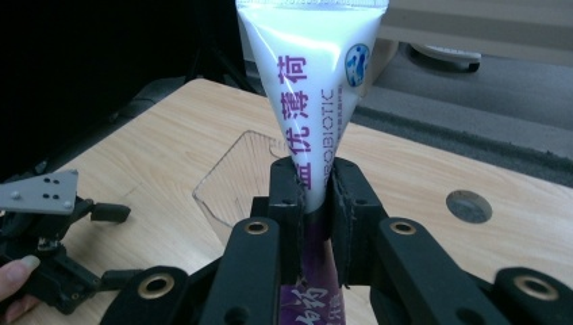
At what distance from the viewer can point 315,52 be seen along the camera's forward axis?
0.070 metres

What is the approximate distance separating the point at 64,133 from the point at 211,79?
734 mm

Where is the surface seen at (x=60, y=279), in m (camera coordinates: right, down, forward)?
(-0.204, 0.106, 0.263)

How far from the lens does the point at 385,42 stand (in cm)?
159.1

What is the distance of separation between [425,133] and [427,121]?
0.284 ft

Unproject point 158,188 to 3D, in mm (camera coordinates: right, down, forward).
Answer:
(-181, 38, 416)

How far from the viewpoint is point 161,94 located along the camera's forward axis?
1650mm

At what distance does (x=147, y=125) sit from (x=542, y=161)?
1.398 meters

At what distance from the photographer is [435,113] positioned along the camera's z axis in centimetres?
139.8

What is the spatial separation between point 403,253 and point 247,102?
515 millimetres

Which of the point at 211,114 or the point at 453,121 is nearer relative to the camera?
the point at 211,114

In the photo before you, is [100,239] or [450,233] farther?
[100,239]

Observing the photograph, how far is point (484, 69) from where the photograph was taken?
1623mm

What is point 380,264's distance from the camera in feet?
0.238

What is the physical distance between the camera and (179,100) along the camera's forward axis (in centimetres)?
57.4

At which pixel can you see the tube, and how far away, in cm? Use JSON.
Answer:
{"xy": [318, 100], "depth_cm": 7.6}

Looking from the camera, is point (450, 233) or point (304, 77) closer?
point (304, 77)

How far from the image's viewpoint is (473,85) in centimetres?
152.5
